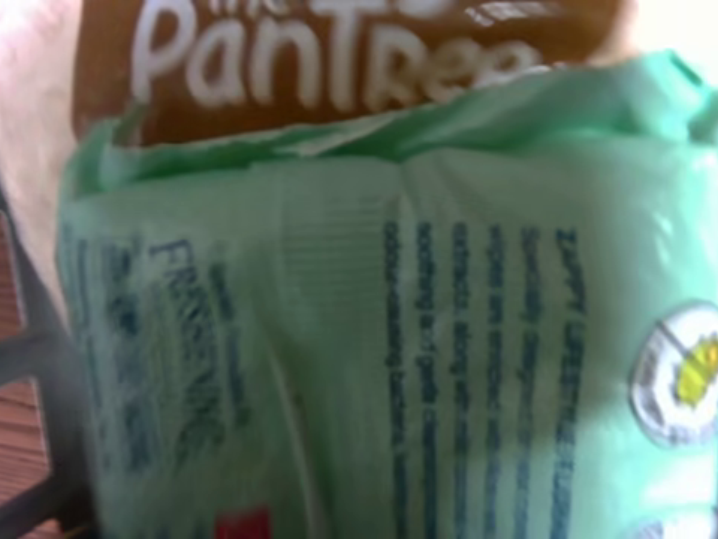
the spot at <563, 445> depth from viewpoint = 5.2 cm
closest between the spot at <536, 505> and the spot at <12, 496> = the spot at <536, 505>
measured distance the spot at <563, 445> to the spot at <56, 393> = 11.1 cm
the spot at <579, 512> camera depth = 5.3 cm
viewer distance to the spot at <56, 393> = 11.5 cm
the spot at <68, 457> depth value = 11.8 cm
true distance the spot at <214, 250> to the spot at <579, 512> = 5.0 cm
